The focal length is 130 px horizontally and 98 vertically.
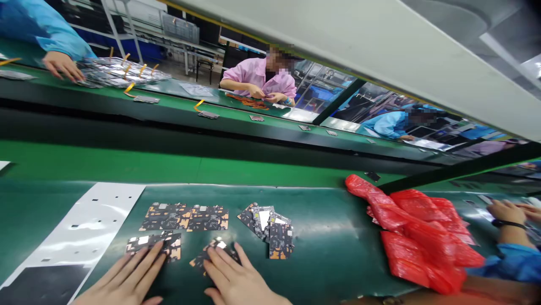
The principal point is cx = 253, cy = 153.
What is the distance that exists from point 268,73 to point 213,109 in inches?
33.20

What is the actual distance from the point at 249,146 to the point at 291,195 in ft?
1.033

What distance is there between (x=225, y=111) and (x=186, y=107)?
0.659 ft

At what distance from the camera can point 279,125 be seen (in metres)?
0.879

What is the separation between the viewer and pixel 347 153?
86.0 centimetres

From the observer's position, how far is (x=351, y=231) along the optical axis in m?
0.449

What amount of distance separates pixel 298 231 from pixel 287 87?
1.195 meters

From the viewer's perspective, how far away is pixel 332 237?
41.0 centimetres

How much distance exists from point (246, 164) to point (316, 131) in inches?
29.33

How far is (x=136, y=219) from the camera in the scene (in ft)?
0.985

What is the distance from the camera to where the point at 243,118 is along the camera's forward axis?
2.580ft

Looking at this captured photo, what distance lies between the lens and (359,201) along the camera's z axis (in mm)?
571

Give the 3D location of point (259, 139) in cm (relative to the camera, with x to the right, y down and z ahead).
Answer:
(2.9, -9.0, 66.1)

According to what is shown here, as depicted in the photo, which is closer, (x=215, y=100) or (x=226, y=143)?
(x=226, y=143)

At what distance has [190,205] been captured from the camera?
35.3cm

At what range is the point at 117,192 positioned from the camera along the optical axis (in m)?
0.701

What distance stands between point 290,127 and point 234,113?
1.295ft

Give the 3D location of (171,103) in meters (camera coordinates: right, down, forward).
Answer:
(-0.415, -0.340, 0.686)

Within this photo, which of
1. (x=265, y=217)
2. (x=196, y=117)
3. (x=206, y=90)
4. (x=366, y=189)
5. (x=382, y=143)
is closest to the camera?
(x=265, y=217)

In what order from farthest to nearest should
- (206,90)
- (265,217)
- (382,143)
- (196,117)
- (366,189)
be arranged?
(382,143), (206,90), (196,117), (366,189), (265,217)

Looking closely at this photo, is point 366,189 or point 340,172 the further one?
point 340,172

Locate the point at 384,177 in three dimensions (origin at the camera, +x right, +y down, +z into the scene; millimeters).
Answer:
(760, 183, 781)

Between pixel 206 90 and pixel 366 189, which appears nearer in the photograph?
pixel 366 189
